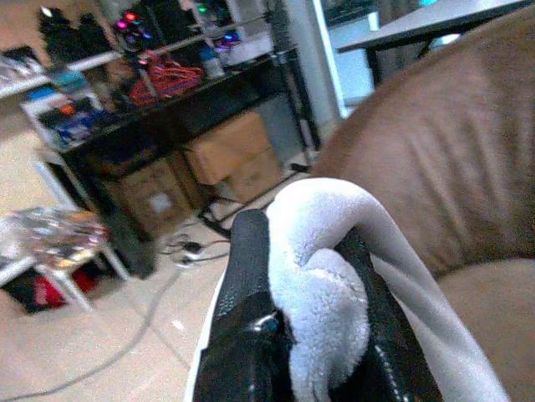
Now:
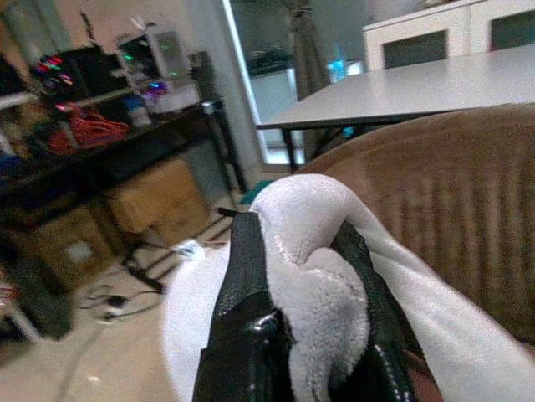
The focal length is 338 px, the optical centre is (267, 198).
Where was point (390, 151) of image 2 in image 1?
[521, 35]
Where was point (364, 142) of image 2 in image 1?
[479, 33]
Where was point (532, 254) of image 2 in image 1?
out of view
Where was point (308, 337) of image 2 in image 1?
moved
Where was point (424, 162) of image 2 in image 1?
out of view
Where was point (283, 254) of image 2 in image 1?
moved
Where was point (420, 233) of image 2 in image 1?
out of view
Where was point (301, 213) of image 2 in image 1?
moved
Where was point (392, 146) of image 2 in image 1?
[524, 28]
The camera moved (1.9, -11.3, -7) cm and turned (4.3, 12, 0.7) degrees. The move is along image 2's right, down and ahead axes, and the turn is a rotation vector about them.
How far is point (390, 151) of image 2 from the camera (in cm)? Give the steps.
Match in image 1: (521, 35)
Lens distortion: small
With the camera's turn undone = (521, 35) rotated by (-4.3, -12, -0.7) degrees = (417, 80)
Shift in y = 80 - 151 = -71 px
Pixels from centre = 80 - 198 = -118 px
Depth = (focal length * move down - pixels from centre * move ahead) / shift = (338 * (-11.3) - (-118) * (-7)) / (-71) = (-3819.4 - 826) / (-71) = -4645.4 / (-71) = 65.4 cm
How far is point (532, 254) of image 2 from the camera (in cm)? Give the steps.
Match in image 1: out of view, so can't triangulate
Depth by eye ≈ 53.8 cm
